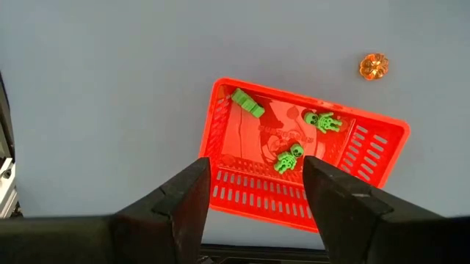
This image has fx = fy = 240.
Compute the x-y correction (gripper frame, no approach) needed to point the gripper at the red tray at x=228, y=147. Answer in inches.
0.7 left; 1.8 down
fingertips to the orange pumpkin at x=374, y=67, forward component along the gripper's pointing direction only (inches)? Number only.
4.7
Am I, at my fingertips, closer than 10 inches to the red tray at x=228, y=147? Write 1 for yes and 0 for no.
1
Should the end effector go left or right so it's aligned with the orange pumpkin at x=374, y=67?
right
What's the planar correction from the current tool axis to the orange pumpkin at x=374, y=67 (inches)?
4.4 right; 1.4 up
